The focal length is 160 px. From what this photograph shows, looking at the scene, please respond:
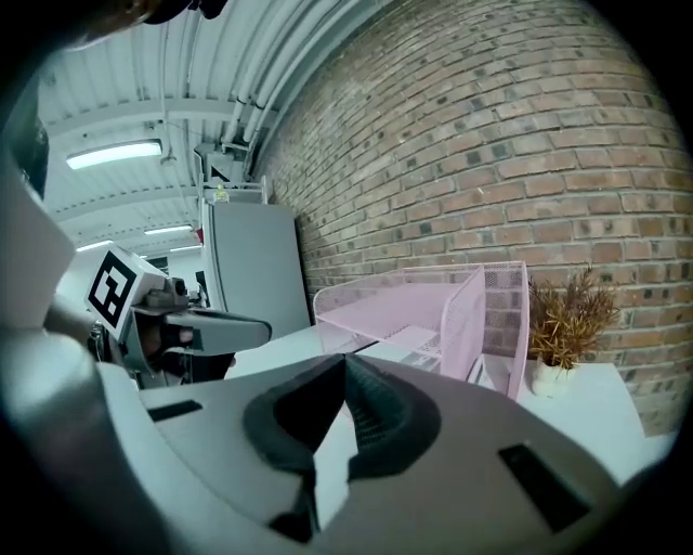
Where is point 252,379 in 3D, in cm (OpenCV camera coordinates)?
(-4.1, 4.7, 5.9)

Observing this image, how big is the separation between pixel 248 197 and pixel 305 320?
49.12 inches

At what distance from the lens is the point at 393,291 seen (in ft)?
1.357

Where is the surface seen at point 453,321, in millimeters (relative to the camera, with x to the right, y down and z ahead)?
(101, 45, 133)

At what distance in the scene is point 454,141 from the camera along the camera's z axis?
358 mm

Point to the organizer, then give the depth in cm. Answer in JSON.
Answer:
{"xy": [476, 315], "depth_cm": 22.8}

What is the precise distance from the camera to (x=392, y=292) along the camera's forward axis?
0.399 metres

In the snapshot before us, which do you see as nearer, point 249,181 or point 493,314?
point 493,314

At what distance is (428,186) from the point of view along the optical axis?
45.8cm

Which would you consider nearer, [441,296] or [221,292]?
[441,296]

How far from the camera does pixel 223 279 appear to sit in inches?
29.09

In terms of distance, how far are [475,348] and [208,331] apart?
1.248 feet

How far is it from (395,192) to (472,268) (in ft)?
1.198

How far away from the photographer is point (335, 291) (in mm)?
321

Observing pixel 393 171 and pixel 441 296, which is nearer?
pixel 441 296

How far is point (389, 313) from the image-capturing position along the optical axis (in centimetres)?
25.4

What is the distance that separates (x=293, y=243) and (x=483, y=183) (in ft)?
3.242

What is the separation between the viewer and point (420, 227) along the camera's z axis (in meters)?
0.508
